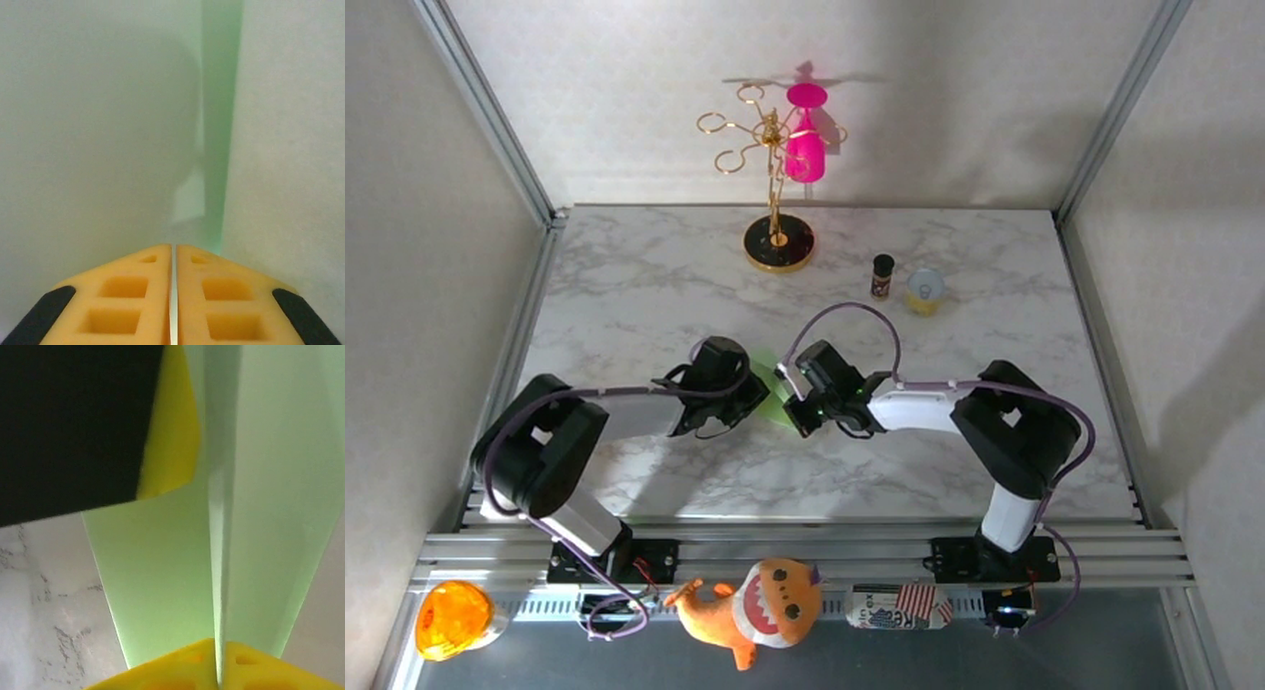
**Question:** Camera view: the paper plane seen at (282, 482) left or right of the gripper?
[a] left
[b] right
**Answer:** [b] right

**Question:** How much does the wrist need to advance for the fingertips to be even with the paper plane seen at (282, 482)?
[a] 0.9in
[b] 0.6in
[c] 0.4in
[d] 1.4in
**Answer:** [d] 1.4in

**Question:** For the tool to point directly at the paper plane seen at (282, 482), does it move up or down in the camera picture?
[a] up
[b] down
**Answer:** [a] up

